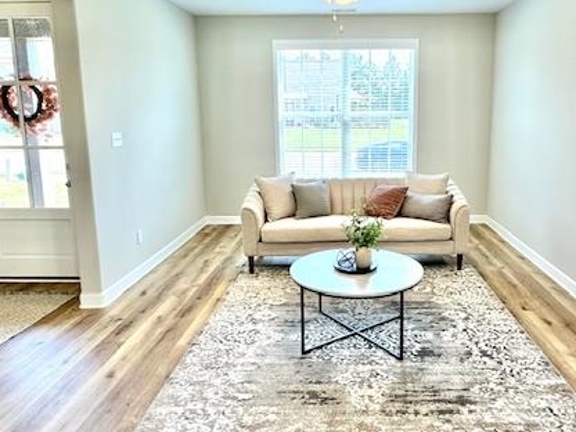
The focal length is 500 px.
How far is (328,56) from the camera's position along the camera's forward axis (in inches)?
250

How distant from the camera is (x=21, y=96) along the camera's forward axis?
4.43 m

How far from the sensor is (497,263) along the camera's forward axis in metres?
4.65

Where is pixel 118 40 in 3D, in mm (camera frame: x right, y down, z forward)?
(-1392, -1458, 4358)

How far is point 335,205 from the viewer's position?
5106mm

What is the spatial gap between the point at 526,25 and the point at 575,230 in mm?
2357

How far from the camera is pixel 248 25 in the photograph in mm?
6370

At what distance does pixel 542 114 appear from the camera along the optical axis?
4.51 meters

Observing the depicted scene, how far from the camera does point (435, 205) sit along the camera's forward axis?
4.59 meters

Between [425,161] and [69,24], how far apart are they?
169 inches

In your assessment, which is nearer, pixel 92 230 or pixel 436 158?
pixel 92 230

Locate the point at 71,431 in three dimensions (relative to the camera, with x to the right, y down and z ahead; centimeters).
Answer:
(-101, 101, 247)

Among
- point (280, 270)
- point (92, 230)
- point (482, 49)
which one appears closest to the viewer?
point (92, 230)

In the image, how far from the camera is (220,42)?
6456mm

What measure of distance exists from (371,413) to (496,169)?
4.49 metres

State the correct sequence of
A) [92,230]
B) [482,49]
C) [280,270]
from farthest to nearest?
[482,49], [280,270], [92,230]

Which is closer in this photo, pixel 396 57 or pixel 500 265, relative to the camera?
pixel 500 265

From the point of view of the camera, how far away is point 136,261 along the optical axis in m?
4.69

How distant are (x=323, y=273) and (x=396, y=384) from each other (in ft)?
2.84

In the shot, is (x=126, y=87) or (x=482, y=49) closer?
(x=126, y=87)

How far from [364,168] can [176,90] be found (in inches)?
98.4

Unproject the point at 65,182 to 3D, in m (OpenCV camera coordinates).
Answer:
(-1.85, -0.28, 4.46)

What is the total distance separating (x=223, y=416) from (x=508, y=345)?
1.77m
